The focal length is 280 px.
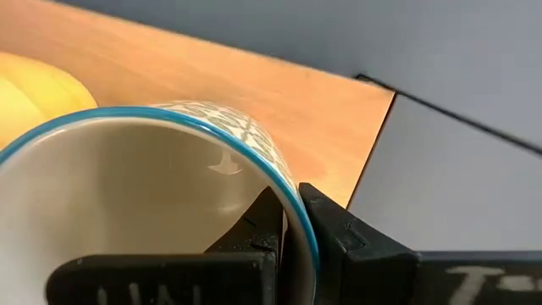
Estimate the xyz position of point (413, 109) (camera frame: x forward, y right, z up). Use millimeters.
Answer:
(225, 117, 35)

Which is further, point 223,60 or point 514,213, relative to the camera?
point 514,213

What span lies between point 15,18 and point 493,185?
0.380 metres

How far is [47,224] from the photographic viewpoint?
0.294 ft

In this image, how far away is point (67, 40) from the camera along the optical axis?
0.157 m

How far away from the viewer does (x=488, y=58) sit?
0.210 metres

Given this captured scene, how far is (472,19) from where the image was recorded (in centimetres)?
19.8

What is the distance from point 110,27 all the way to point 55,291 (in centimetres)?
16.1

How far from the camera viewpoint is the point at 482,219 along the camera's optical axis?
0.891 ft

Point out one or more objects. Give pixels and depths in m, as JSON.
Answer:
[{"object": "wooden board", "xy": [279, 119], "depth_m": 0.178}, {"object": "blue-patterned mug", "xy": [169, 203], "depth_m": 0.128}]

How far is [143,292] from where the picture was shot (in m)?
0.036

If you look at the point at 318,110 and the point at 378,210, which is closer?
the point at 318,110

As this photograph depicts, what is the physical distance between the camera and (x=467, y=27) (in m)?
0.201

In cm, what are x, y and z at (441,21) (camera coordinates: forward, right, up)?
(19.8, 12.5, 9.5)

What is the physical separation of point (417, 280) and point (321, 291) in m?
0.044

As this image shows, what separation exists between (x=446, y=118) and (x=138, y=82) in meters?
0.235

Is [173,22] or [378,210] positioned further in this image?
[378,210]

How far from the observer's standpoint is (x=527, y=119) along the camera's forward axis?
230mm
